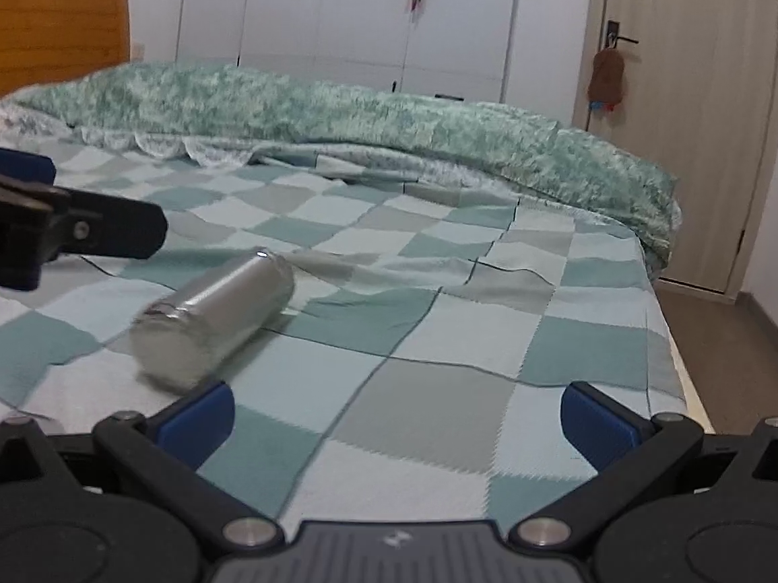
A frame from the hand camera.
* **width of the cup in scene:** 59 millimeters
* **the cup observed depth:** 317 millimeters
